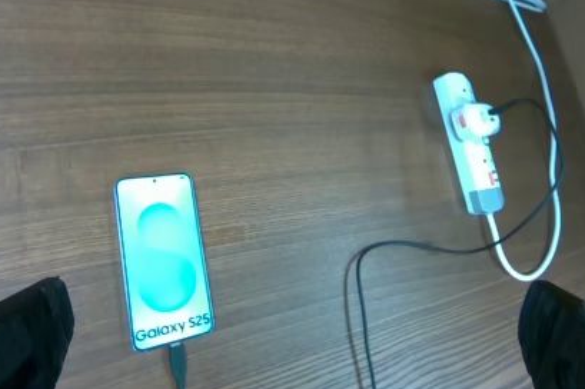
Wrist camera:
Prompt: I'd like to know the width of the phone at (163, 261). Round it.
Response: 7 centimeters

